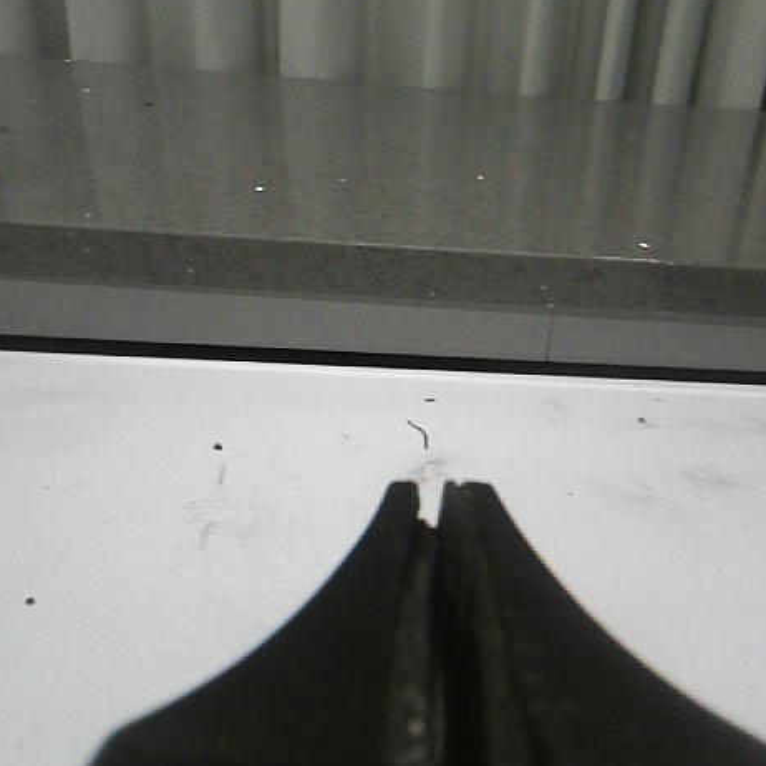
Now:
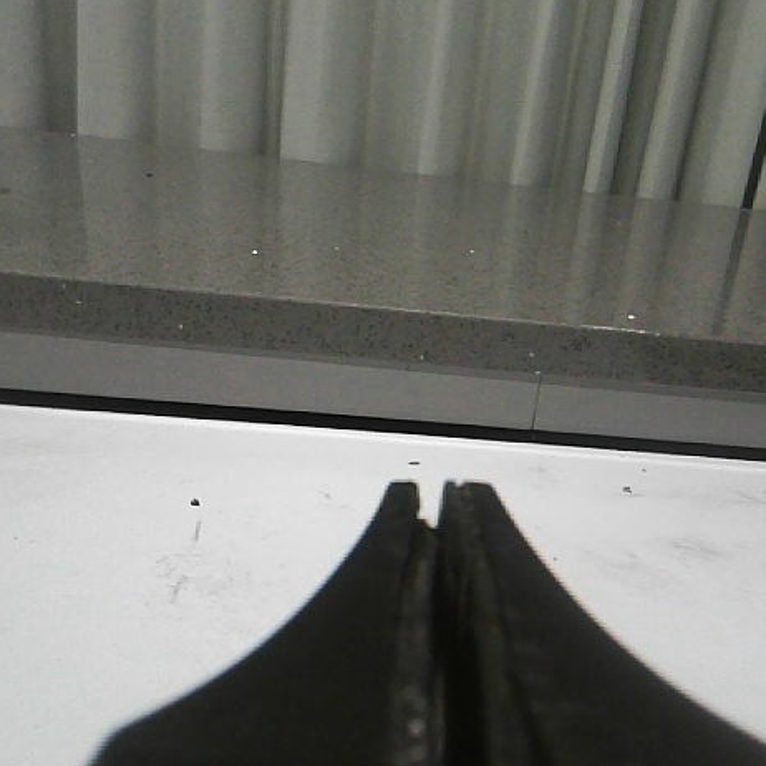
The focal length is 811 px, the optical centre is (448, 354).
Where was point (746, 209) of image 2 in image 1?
[765, 112]
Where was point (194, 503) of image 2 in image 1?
[217, 447]
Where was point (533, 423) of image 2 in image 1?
[546, 355]
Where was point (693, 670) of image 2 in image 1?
[706, 603]
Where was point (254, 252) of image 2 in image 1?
[259, 189]
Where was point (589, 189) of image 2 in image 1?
[601, 97]
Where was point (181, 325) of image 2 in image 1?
[191, 270]
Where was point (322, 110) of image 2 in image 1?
[321, 23]
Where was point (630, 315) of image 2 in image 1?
[643, 243]
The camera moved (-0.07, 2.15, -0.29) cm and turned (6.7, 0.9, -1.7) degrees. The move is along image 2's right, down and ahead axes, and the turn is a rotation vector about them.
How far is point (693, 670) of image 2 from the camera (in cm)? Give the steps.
In image 1: (706, 603)
Lens distortion: small
Corrected for the turn = (706, 603) rotated by (-6.7, -0.9, 1.7) degrees = (694, 717)
Parallax in y = 717 − 670 = 47 px
Pixels from centre = 717 − 354 = 363 px
Depth = (focal length × move down − pixels from centre × move ahead) ÷ parallax = (811 × 2.15 − 363 × (-0.29)) ÷ 47 = (1743.65 − (-105.27)) ÷ 47 = 1848.92 ÷ 47 = 39.3 cm
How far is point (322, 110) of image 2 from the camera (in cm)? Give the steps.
In image 1: (321, 23)
Lens distortion: small
Corrected for the turn = (321, 23) rotated by (-6.7, -0.9, 1.7) degrees = (321, 125)
Parallax in y = 125 − 110 = 15 px
Pixels from centre = 125 − 354 = -229 px
Depth = (focal length × move down − pixels from centre × move ahead) ÷ parallax = (811 × 2.15 − (-229) × (-0.29)) ÷ 15 = (1743.65 − 66.41) ÷ 15 = 1677.24 ÷ 15 = 111.8 cm
